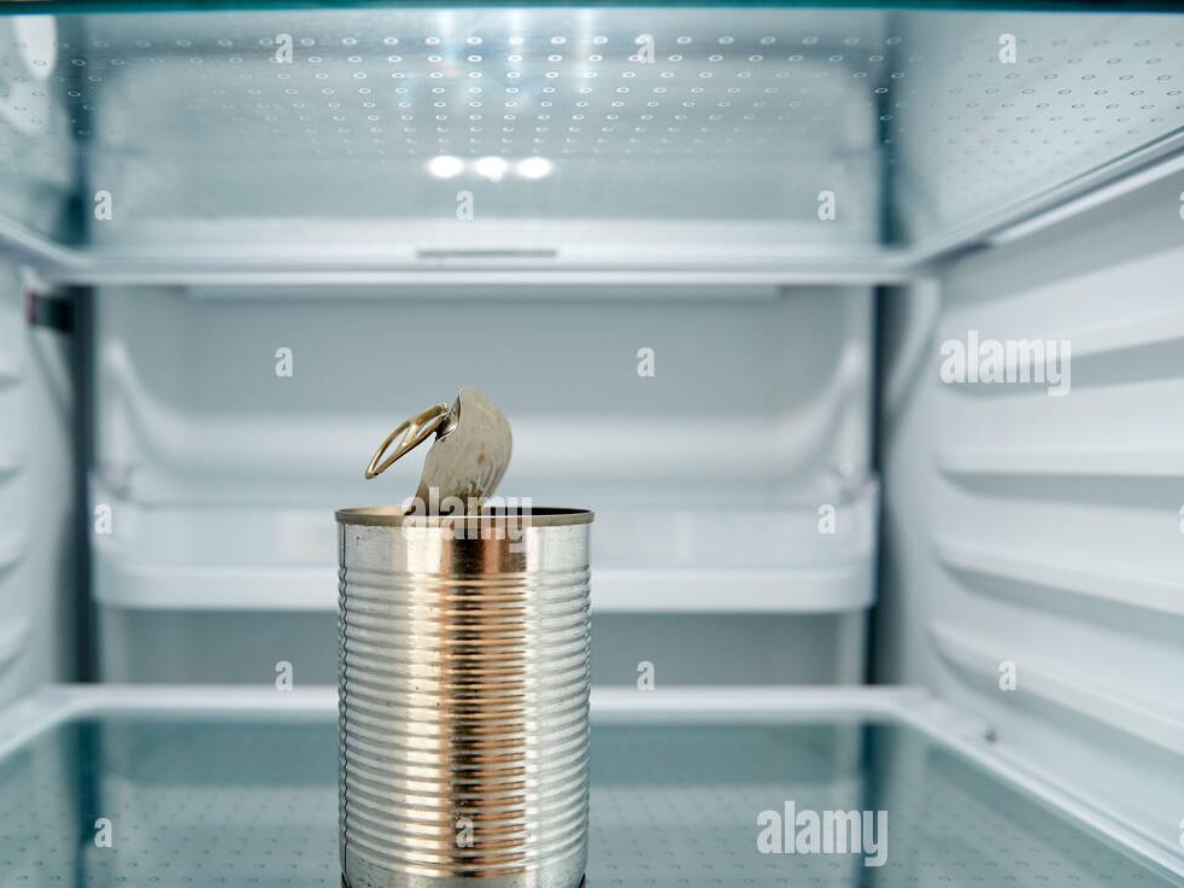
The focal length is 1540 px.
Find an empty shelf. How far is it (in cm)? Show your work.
Position in the image: (625, 556)
Edge pixels: (99, 562), (869, 549)
Span in the image = √((869 − 99)² + (562 − 549)²) = 770 px
Real span ≈ 36.6 cm
Distance from the camera = focal length × real span / span in the image = 1540 × 36.6 / 770 = 73.2 cm
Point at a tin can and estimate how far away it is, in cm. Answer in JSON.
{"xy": [466, 714], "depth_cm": 44.9}
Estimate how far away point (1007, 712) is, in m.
0.665
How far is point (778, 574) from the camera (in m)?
0.710
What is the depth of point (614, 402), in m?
0.773
